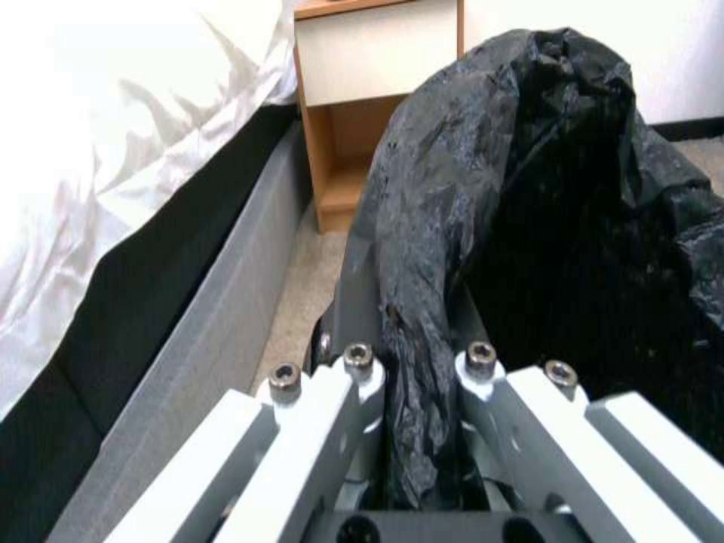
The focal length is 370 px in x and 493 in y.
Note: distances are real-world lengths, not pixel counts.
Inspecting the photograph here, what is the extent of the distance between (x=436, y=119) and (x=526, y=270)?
0.10 m

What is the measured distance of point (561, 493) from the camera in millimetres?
66

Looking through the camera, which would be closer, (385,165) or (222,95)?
(385,165)

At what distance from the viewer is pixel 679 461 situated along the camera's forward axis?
65 millimetres

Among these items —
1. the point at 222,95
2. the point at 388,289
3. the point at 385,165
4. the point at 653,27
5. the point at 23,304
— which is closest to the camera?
the point at 388,289

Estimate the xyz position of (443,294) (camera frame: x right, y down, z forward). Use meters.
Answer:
(0.023, 0.005, 0.102)

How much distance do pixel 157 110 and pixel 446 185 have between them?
42.9 cm

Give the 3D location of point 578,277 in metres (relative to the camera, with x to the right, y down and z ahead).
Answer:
(0.120, 0.003, 0.202)

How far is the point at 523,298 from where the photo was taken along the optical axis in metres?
0.21

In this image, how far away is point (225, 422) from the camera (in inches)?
3.08

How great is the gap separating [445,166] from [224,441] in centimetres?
8.7

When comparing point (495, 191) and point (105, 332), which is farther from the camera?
point (105, 332)

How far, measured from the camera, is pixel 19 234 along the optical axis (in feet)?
0.86

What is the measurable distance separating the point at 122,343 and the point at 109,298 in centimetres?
4.7

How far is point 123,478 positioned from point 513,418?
1.509 feet

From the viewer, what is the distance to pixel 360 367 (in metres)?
0.09

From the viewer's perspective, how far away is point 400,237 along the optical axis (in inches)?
4.34

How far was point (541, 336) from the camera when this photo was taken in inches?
8.68

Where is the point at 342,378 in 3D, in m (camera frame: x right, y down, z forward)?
(-0.004, 0.019, 0.086)

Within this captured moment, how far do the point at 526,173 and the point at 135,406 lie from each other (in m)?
0.48

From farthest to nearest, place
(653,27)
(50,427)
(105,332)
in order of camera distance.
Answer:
(653,27) > (105,332) > (50,427)

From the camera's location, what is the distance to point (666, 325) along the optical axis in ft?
0.58

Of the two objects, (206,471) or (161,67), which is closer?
(206,471)
